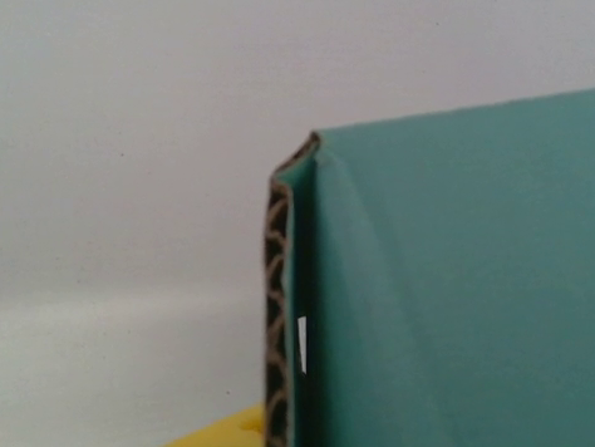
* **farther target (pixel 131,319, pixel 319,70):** pixel 319,70
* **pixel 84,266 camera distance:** 0.173 m
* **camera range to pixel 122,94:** 0.187 m
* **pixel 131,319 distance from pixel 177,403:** 0.034 m
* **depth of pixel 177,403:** 0.171 m
